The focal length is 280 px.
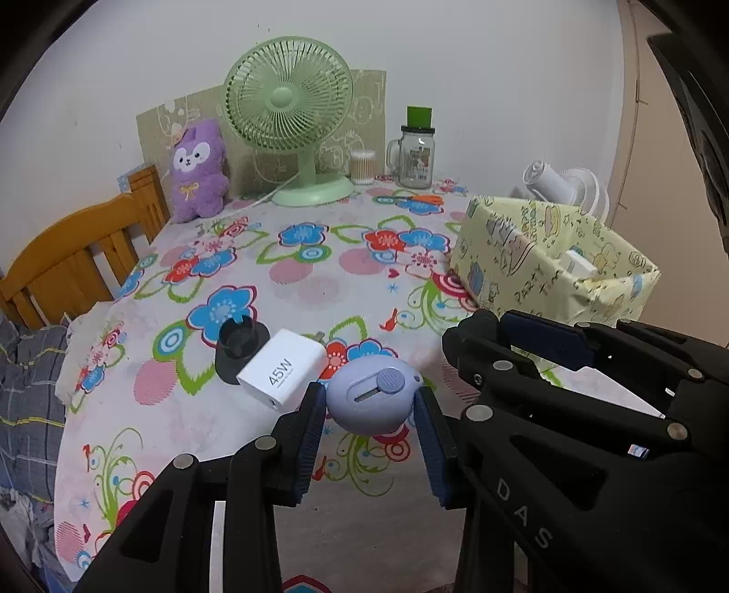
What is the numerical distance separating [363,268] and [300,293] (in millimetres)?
81

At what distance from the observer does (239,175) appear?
1.801 feet

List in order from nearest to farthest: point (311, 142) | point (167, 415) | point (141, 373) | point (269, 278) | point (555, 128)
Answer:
point (167, 415), point (141, 373), point (269, 278), point (311, 142), point (555, 128)

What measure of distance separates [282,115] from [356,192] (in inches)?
9.28

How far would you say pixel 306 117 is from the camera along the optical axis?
1.135 feet

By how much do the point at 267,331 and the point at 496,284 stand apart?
0.214m

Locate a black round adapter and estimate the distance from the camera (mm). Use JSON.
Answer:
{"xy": [237, 348], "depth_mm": 221}

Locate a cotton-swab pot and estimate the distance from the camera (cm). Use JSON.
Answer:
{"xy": [362, 167], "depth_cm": 55.6}

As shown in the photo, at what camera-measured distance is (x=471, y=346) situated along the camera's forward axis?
0.113 metres

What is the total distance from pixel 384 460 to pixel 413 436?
2.6cm

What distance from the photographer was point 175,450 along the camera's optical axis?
16.1cm

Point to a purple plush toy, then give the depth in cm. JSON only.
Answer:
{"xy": [197, 169], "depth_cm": 42.7}

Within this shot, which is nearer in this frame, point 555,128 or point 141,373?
point 141,373

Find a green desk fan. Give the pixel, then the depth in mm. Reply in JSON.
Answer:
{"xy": [292, 110], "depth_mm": 330}

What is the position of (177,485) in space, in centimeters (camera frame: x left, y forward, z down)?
(5.0, 5.1, 4.3)

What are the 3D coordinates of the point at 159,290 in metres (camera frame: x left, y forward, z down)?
(0.290, 0.310, -0.040)

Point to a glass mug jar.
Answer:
(414,153)

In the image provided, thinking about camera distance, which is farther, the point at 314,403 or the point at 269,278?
the point at 269,278

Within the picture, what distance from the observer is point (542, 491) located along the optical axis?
37 millimetres

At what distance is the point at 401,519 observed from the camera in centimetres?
13.8

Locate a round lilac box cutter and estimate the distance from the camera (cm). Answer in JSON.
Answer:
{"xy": [371, 394], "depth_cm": 11.7}

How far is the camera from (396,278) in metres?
0.313

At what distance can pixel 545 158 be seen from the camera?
27.79 inches
